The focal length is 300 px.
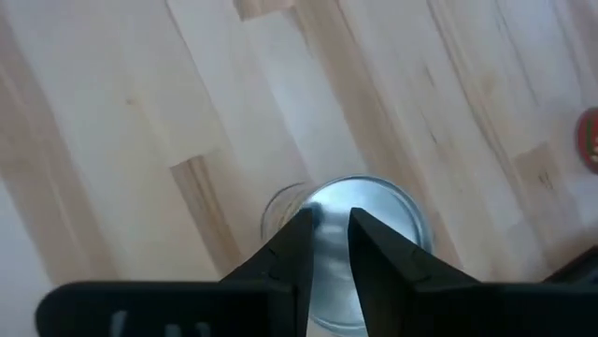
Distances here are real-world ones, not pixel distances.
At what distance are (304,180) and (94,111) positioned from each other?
0.496 feet

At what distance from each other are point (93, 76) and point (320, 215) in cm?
18.5

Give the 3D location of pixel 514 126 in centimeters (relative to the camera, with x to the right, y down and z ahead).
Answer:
(20.3, -4.2, 28.8)

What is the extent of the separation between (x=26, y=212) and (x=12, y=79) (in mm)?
85

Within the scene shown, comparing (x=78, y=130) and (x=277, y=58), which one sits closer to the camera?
(x=78, y=130)

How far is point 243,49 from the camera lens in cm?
22.8

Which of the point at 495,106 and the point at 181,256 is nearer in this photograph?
the point at 181,256

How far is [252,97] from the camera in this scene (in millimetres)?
228

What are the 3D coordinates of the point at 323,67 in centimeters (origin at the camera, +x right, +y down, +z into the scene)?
(1.7, -8.2, 24.3)

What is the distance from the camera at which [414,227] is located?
0.130m

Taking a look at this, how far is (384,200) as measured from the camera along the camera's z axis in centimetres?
13.1

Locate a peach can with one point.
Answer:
(374, 211)

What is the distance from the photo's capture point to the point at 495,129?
282mm

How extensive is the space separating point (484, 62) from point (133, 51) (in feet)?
0.982

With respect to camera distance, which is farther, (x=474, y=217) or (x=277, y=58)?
(x=474, y=217)

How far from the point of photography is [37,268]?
0.618 ft

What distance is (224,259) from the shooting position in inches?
8.52

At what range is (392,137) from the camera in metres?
0.255
